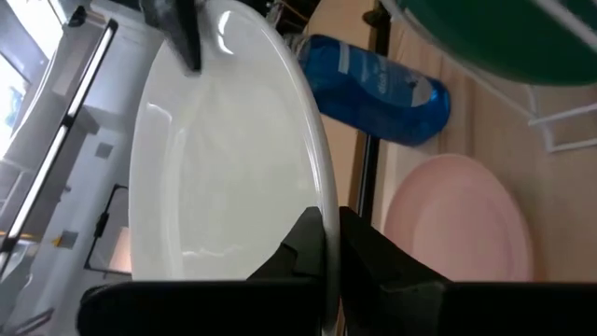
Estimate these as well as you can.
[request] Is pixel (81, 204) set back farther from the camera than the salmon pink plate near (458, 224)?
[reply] Yep
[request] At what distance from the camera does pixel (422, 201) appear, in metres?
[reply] 0.384 m
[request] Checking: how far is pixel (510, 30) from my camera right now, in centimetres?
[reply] 18.9 cm
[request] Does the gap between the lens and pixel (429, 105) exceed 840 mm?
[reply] Nope
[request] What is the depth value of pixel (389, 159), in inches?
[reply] 20.4 in
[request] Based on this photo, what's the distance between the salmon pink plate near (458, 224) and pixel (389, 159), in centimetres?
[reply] 19.5 cm
